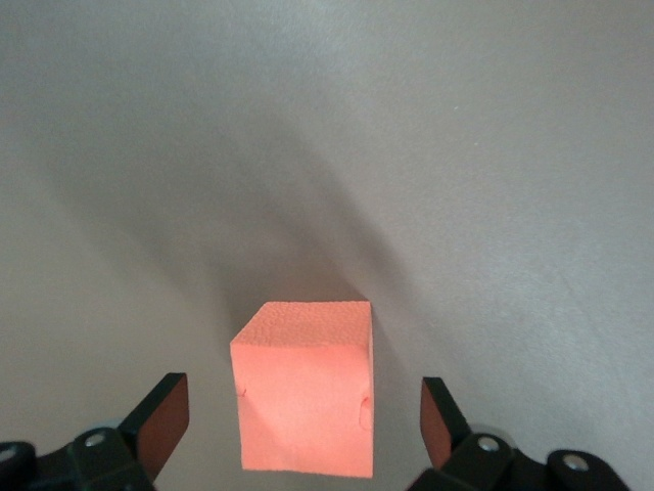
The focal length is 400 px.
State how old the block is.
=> I can't tell the block's age from the photo.
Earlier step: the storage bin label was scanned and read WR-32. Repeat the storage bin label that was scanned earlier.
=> WR-32
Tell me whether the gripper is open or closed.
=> The gripper is open, with its two fingers spread apart.
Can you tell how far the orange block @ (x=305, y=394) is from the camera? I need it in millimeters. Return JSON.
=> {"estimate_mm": 158}
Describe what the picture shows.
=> A pinkish-orange block sits on a plain grey surface near two black gripper fingers with reddish-brown inner pads, and soft shadows stretch out behind the block.
